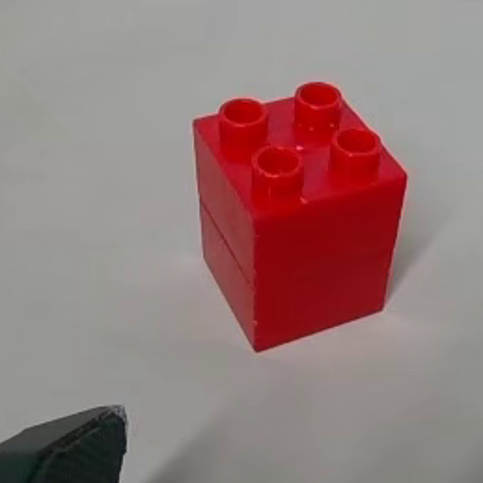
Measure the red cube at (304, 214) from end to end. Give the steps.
Real span ≈ 4.3 cm
Opposite edges: (267, 103), (340, 323)
Span in pixels = sqrt((340 - 267)^2 + (323 - 103)^2) = 232 px
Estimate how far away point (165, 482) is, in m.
0.12
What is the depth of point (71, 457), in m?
0.08
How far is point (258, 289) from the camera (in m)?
0.13
